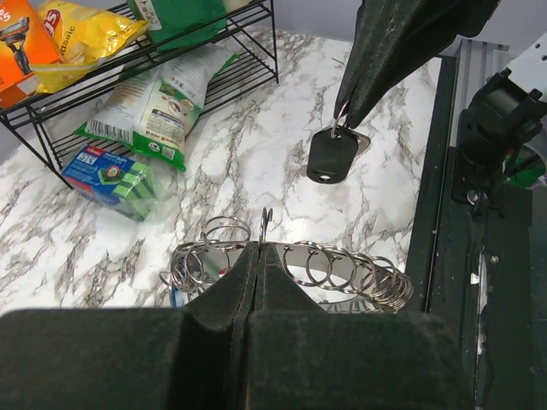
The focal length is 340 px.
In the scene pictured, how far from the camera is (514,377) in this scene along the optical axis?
15.44 inches

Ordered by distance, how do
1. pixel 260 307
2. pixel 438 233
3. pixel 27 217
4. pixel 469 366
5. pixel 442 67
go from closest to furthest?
1. pixel 260 307
2. pixel 469 366
3. pixel 438 233
4. pixel 27 217
5. pixel 442 67

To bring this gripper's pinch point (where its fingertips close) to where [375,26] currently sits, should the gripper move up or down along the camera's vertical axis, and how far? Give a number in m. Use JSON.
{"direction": "up", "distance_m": 0.089}

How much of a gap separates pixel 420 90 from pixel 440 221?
287 mm

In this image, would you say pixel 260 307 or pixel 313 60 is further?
pixel 313 60

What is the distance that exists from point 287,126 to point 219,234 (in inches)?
9.40

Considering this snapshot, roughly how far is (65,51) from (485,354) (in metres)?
0.687

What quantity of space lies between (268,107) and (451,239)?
0.390 m

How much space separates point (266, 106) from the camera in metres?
0.637

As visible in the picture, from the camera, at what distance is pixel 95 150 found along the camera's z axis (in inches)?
19.74

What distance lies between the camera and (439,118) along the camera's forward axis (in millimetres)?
602

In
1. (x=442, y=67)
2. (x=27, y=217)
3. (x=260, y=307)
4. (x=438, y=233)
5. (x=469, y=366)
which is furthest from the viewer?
(x=442, y=67)

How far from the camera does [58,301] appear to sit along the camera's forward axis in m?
0.465

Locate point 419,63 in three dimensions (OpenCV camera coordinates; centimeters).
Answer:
(6.9, -7.0, 15.9)

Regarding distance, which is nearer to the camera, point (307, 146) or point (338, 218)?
point (338, 218)

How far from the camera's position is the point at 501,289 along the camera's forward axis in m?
0.443

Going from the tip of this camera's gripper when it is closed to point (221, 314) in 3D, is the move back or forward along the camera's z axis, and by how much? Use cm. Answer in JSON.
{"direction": "back", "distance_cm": 7.6}

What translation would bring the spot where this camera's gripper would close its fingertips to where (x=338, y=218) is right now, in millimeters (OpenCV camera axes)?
(102, -5, 361)

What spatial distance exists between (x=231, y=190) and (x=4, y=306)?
1.178ft

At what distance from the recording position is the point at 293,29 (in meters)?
0.802

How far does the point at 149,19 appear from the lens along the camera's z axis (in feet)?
1.519

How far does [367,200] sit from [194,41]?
363 millimetres

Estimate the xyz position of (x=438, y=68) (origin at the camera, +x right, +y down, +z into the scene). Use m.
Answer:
(0.327, -0.283, 0.669)

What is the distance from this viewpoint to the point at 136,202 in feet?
1.547

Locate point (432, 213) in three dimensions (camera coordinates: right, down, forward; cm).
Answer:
(23.9, 0.7, 50.8)

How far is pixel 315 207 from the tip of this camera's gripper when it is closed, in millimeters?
379

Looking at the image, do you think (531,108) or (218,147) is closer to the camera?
(531,108)
